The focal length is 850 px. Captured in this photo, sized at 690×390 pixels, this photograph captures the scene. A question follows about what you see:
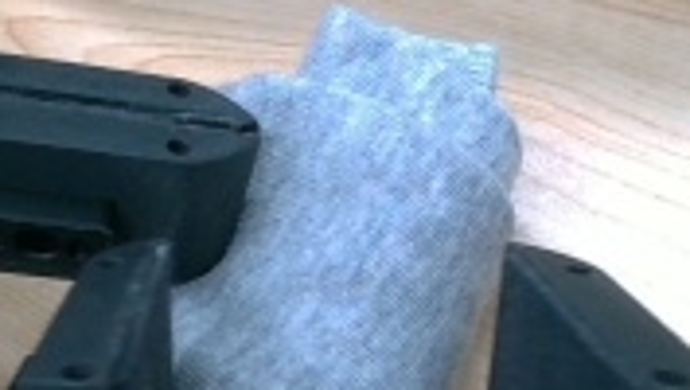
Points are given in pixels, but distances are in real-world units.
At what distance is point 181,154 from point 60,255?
0.020m

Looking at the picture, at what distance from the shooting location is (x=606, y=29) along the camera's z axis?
15.8cm

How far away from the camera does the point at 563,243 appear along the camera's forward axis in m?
0.134

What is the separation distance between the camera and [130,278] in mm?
80

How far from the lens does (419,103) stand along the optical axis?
10.5cm

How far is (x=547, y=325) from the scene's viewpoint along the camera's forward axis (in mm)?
82

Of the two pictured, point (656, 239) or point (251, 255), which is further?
point (656, 239)

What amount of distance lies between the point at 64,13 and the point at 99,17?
0.036 ft

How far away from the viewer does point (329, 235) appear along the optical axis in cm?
9.4

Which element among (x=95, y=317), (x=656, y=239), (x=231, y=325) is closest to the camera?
(x=95, y=317)

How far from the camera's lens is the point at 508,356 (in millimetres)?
91

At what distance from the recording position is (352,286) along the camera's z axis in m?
0.091

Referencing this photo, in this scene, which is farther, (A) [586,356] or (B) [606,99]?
(B) [606,99]

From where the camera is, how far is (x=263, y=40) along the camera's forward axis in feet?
0.588

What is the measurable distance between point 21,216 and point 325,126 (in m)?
0.038

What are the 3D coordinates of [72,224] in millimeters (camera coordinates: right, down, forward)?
(-33, 4, 101)

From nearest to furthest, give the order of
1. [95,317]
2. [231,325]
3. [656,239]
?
1. [95,317]
2. [231,325]
3. [656,239]

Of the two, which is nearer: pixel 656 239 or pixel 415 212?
pixel 415 212

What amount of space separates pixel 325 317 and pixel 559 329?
2.4cm

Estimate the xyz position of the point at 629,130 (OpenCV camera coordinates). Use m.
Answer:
(0.045, -0.010, 0.144)

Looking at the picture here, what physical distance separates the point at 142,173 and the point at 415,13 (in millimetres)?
86

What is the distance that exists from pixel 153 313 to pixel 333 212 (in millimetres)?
26

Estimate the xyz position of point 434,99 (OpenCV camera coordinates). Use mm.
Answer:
(11, -11, 106)
